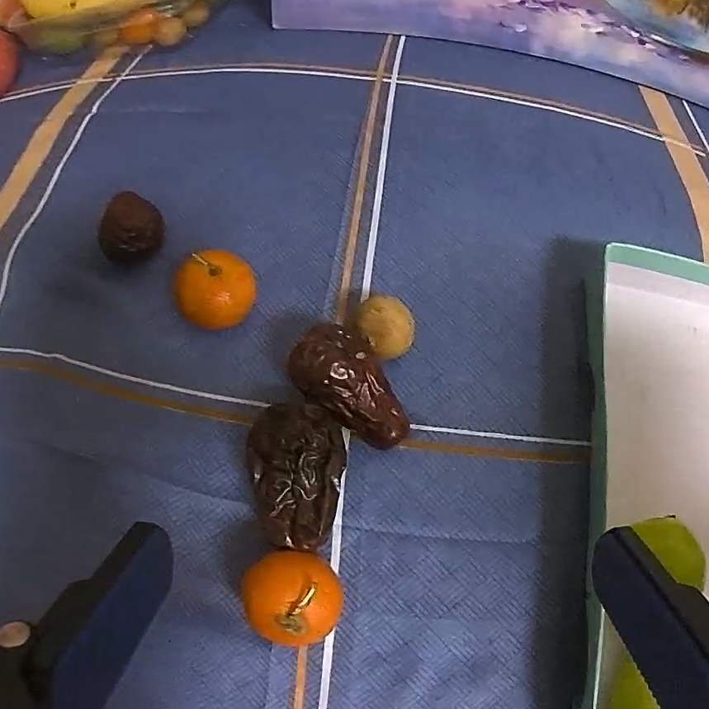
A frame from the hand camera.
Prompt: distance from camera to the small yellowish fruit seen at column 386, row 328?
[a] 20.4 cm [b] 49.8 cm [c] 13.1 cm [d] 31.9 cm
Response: [a] 20.4 cm

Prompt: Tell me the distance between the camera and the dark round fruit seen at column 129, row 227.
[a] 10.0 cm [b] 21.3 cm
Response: [b] 21.3 cm

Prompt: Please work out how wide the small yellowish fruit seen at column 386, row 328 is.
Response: 2.1 cm

